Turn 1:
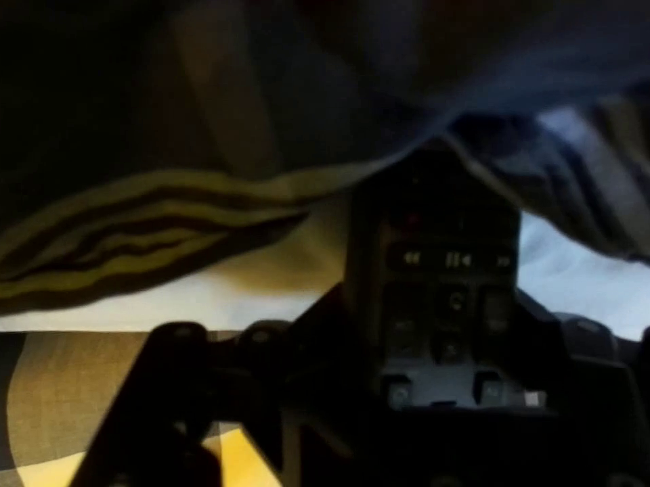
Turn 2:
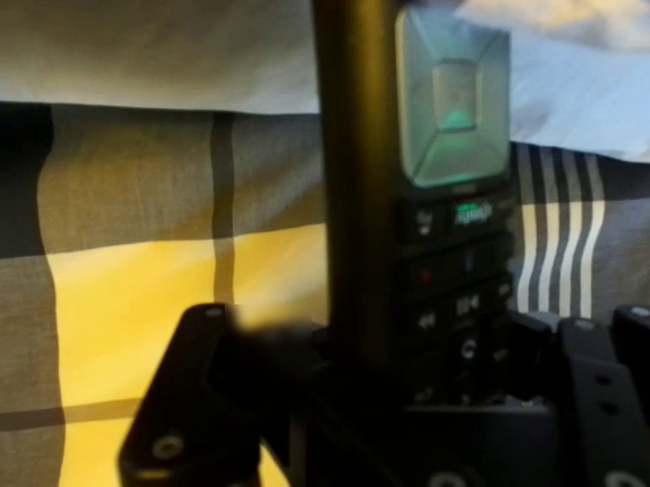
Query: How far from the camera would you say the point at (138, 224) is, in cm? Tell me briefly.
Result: Depth: 22.3 cm.
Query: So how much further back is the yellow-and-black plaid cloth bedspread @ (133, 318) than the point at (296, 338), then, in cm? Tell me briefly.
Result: by 11.0 cm
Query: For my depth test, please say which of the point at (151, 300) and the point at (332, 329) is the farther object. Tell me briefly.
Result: The point at (151, 300), I'd say.
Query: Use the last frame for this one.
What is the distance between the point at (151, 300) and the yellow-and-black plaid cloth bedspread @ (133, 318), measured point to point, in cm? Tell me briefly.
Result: About 1.2 cm apart.
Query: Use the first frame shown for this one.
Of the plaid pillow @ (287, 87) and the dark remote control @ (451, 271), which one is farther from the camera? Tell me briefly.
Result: It would be the dark remote control.
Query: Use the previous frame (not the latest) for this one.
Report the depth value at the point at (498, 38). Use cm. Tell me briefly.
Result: I'd estimate 6.7 cm.
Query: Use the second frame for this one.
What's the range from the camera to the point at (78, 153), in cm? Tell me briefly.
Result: Estimated at 22.0 cm.
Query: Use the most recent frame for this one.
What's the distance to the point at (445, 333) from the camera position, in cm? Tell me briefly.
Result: Estimated at 9.9 cm.
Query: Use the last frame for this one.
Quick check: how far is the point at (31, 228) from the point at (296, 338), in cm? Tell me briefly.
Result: My estimate is 16.3 cm.
